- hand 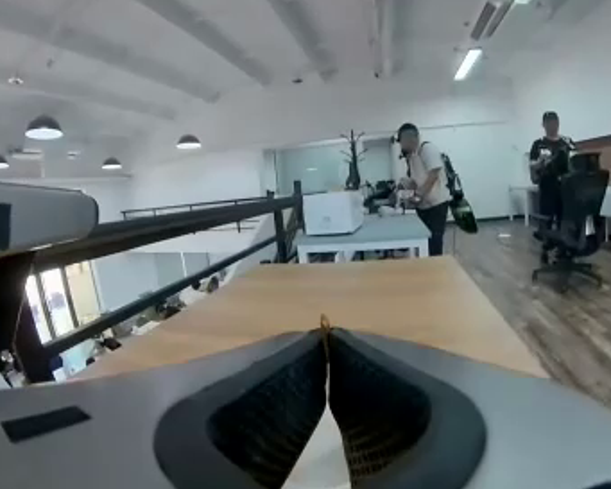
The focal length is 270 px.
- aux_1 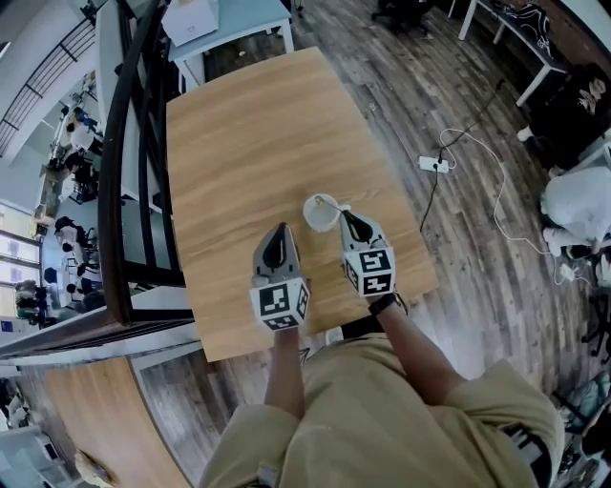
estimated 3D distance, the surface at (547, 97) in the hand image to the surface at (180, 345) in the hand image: 5.40 m
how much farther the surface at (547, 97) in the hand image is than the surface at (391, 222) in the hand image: 1.05 m
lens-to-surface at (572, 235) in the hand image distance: 1.62 m
